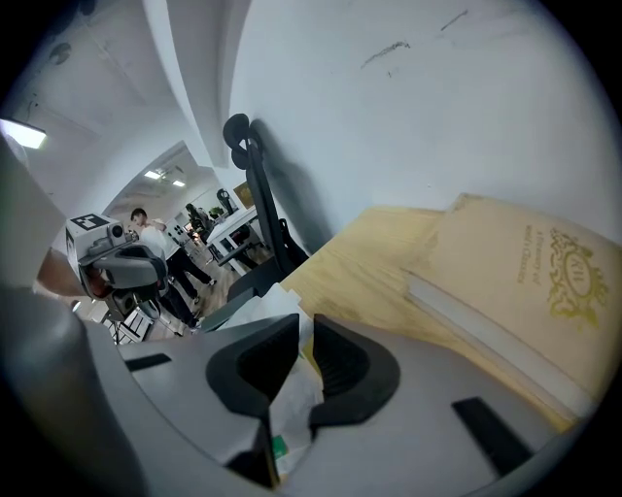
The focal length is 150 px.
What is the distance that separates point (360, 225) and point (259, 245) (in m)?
2.540

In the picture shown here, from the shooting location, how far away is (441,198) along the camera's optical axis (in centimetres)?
18.0

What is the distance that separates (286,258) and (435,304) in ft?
1.644

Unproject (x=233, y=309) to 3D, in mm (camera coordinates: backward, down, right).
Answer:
(-422, 205, -249)

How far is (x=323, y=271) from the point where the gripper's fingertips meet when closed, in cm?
12.8

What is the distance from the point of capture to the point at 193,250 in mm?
3811

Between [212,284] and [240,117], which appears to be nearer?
[240,117]

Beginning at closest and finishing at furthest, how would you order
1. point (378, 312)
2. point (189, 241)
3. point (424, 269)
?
point (424, 269) < point (378, 312) < point (189, 241)

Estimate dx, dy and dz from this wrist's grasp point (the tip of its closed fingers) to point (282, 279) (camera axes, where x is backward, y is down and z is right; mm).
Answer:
(-629, 117, -139)

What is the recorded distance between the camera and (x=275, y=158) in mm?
544

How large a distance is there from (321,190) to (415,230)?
0.327 meters

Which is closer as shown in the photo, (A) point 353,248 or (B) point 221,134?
(A) point 353,248

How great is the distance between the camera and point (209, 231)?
3464 mm

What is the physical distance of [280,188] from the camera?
2.343 feet

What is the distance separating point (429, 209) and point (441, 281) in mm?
187

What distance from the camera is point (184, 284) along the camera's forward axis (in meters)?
2.058

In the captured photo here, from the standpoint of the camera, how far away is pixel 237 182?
192.8cm

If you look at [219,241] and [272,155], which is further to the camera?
[219,241]

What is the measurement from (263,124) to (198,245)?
4832 mm

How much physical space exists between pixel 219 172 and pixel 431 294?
99.22 inches

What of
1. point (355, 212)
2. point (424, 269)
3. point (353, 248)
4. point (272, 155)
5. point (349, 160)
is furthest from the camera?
point (272, 155)

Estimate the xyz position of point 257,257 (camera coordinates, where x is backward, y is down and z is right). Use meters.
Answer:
(-2.344, 0.195, -0.889)

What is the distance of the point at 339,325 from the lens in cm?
8.7

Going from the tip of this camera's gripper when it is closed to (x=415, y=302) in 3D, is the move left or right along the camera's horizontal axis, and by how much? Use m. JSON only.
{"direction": "right", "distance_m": 0.111}

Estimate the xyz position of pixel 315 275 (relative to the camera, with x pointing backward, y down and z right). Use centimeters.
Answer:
(-23.3, 4.7, 0.7)

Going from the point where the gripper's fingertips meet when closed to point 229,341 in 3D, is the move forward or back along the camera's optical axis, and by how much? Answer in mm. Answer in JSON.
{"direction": "back", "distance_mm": 44}

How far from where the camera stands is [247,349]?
0.058 m
